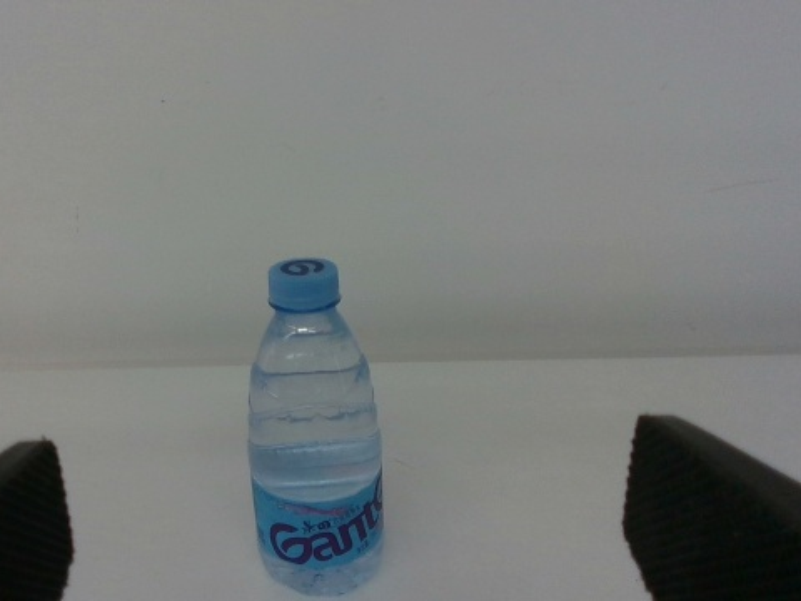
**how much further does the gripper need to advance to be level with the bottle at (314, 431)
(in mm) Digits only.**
193

